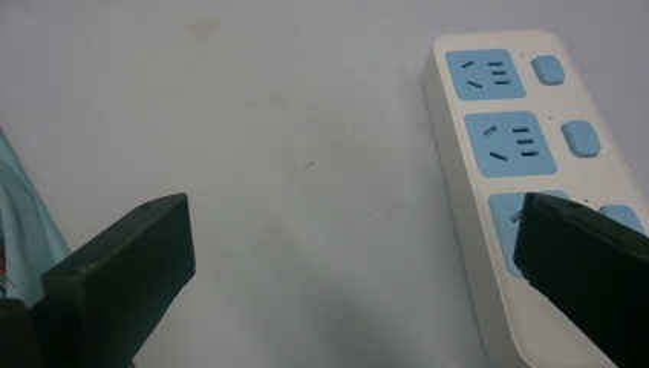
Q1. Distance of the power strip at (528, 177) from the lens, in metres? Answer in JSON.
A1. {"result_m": 0.14}

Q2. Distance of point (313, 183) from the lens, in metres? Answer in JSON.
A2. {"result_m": 0.18}

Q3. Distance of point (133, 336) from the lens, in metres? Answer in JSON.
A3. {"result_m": 0.07}

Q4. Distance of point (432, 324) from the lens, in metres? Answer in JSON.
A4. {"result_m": 0.14}

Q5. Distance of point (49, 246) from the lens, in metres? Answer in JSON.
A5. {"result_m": 0.17}

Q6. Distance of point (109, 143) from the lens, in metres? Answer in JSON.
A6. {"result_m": 0.19}

